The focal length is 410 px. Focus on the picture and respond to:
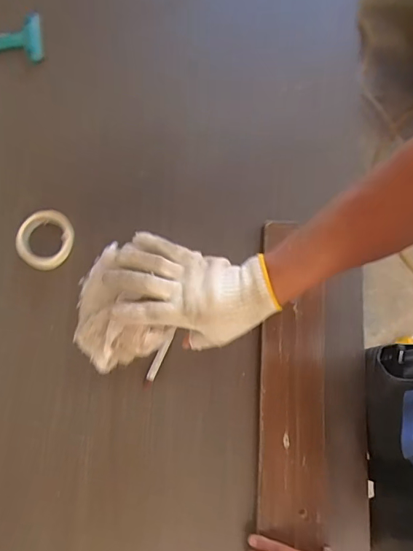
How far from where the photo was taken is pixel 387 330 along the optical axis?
1.314 metres

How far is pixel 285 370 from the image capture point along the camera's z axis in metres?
0.630

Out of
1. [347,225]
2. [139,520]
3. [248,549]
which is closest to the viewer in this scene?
[347,225]

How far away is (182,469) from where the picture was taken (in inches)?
26.22

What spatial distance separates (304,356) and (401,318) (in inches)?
31.11

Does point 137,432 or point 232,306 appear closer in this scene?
point 232,306

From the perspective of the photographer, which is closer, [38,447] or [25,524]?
[25,524]

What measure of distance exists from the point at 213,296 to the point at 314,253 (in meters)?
0.114

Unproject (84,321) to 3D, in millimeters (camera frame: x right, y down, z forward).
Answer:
(-155, 60, 505)

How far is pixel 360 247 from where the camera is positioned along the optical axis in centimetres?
43.5

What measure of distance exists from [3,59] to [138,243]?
1.870 feet

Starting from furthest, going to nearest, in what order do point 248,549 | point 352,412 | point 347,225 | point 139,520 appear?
point 352,412 > point 139,520 > point 248,549 > point 347,225

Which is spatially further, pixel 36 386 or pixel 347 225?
pixel 36 386

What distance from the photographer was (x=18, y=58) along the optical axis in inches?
32.01

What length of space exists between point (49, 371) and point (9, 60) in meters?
0.591

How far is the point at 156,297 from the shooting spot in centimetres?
46.3

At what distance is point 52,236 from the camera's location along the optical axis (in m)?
0.728

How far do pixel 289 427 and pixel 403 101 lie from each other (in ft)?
4.571

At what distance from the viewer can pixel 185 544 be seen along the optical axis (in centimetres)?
60.4

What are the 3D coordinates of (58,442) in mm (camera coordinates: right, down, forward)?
(-248, 280, 635)

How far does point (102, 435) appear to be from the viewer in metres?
0.658

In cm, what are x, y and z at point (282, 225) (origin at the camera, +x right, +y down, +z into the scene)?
(12.5, -7.8, 70.8)

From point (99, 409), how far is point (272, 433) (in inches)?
11.55
